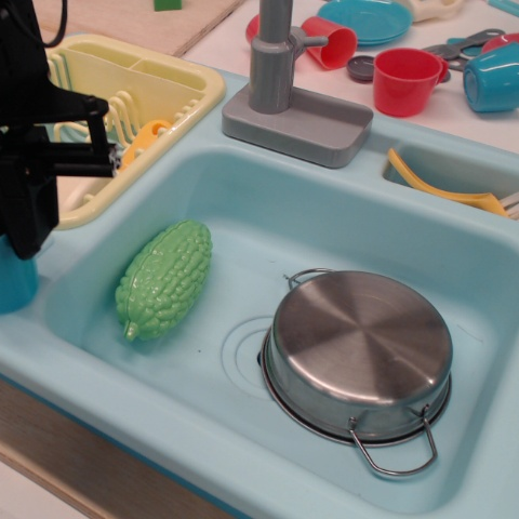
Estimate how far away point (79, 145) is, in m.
0.255
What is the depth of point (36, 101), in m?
0.249
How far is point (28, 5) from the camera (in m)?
0.253
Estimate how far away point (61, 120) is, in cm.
23.9
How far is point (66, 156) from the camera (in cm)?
25.2
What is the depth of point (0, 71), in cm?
23.8
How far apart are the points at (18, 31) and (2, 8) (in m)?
0.013
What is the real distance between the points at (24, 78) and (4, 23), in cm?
2.2
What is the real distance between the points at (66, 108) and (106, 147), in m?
0.021
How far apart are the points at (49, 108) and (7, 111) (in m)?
0.016
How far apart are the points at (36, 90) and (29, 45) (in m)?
0.017
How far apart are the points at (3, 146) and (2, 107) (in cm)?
2.5
